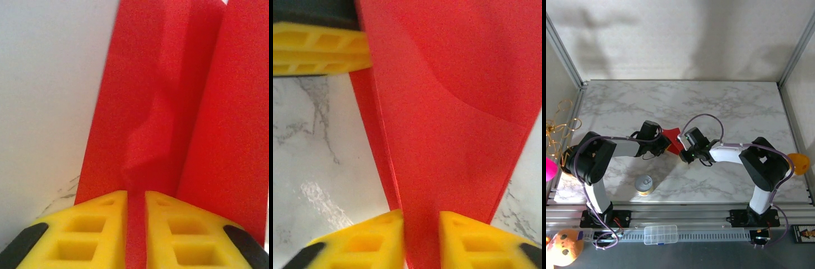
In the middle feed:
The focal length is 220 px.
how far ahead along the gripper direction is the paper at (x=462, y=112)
2.7 centimeters

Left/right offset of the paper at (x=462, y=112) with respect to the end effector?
right 1.7 centimeters

